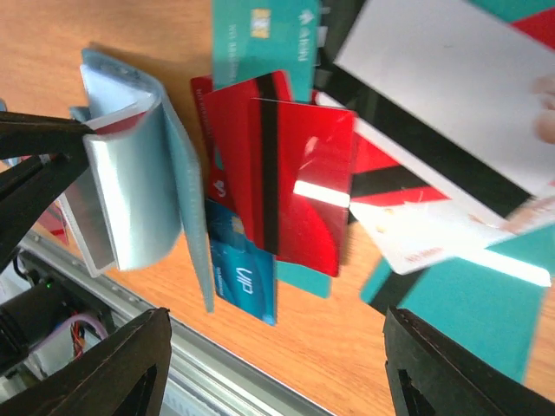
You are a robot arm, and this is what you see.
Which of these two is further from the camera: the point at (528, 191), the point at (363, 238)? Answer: The point at (363, 238).
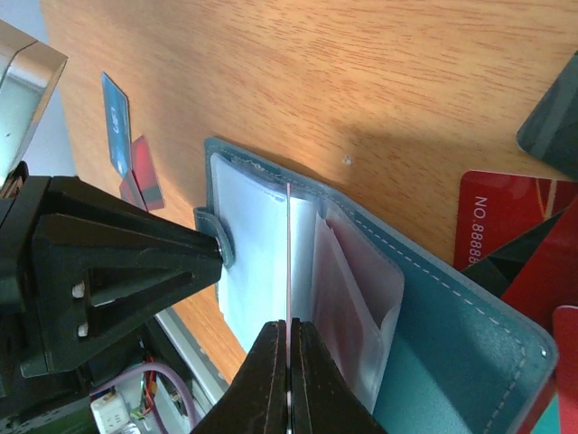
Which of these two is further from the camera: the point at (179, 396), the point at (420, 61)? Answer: The point at (179, 396).
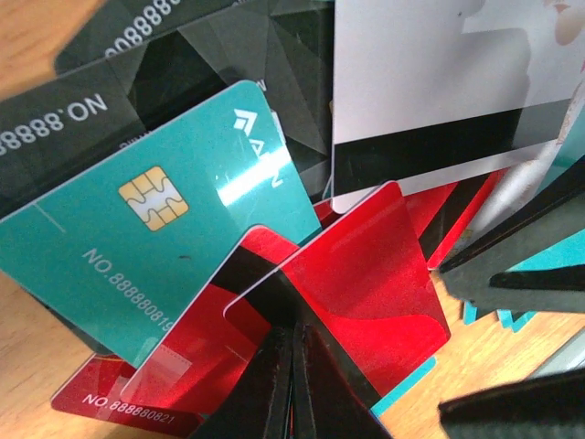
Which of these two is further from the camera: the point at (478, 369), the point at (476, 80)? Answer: The point at (478, 369).
